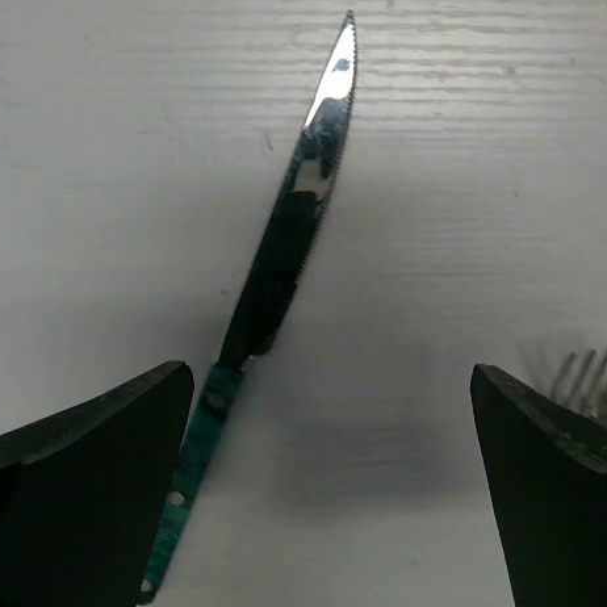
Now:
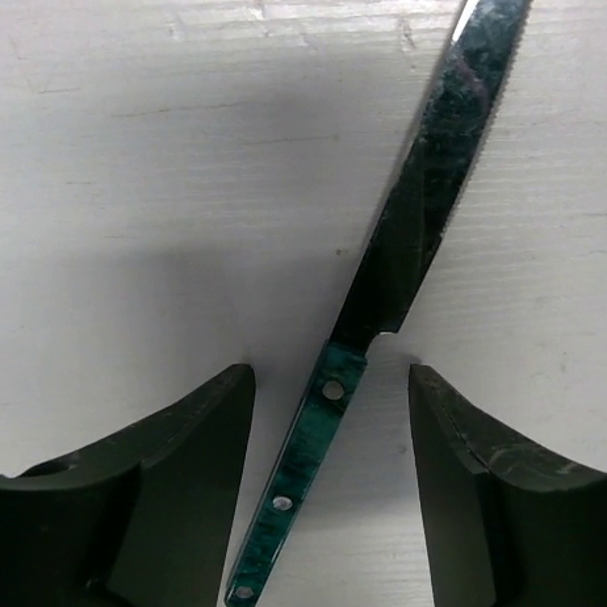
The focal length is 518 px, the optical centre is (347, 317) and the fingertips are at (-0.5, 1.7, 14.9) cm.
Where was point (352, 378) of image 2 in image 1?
[231, 391]
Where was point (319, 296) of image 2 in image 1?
[209, 325]
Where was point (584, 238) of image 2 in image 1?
[410, 291]
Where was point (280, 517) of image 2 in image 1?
[175, 511]
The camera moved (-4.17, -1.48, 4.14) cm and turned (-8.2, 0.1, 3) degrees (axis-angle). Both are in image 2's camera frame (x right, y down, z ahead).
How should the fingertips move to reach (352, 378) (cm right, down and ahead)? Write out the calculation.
Same point in image 1: (231, 391)
Lens distortion: small
With the camera's turn undone = (231, 391) rotated by (8.2, -0.1, -3) degrees = (233, 322)
Shift in x = 233 - 352 = -119 px
Pixels from centre = 233 - 347 = -114 px
Depth = (focal length * move right - pixels from centre * move ahead) / shift = (518 * (-4.17) - (-114) * 4.14) / (-119) = (-2160.06 - (-471.96)) / (-119) = -1688.1 / (-119) = 14.2 cm
Right of the camera = (x - centre x) * depth / focal length = (352 - 347) * 14.2 / 518 = 0.1 cm
Down from the camera = (y - centre y) * depth / focal length = (378 - 317) * 14.2 / 518 = 1.7 cm
Offset = (right, down, depth) - fingertips = (0.1, 1.7, 14.2) - (-0.5, 1.7, 14.9) = (0.6, 0.0, -0.7) cm
Would the fingertips close on that exact spot? yes
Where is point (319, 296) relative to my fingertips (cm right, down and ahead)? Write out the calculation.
Same point in image 1: (209, 325)
Lens distortion: small
With the camera's turn undone = (209, 325) rotated by (8.2, -0.1, -3) degrees = (206, 258)
Shift in x = 206 - 319 = -113 px
Pixels from centre = 206 - 347 = -141 px
Depth = (focal length * move right - pixels from centre * move ahead) / shift = (518 * (-4.17) - (-141) * 4.14) / (-113) = (-2160.06 - (-583.74)) / (-113) = -1576.32 / (-113) = 13.9 cm
Right of the camera = (x - centre x) * depth / focal length = (319 - 347) * 13.9 / 518 = -0.8 cm
Down from the camera = (y - centre y) * depth / focal length = (296 - 317) * 13.9 / 518 = -0.6 cm
Offset = (right, down, depth) - fingertips = (-0.8, -0.6, 13.9) - (-0.5, 1.7, 14.9) = (-0.3, -2.3, -1.0) cm
Would the fingertips close on that exact spot? no
